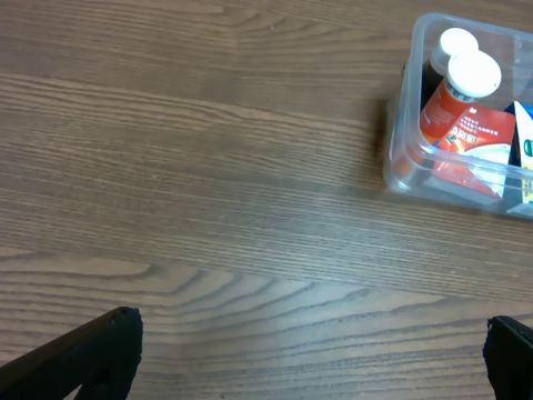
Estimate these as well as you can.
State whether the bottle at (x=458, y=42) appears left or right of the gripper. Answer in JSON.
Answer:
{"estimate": "right"}
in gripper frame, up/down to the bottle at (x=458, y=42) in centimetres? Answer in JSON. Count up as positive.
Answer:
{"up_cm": 6.1}
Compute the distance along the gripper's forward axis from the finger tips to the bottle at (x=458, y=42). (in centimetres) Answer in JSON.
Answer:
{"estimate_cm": 21.5}
